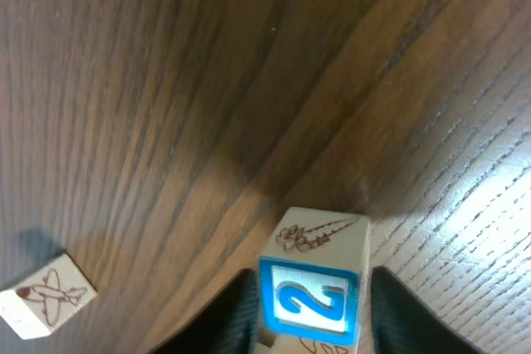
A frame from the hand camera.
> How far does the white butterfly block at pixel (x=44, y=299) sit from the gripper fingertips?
15.2 cm
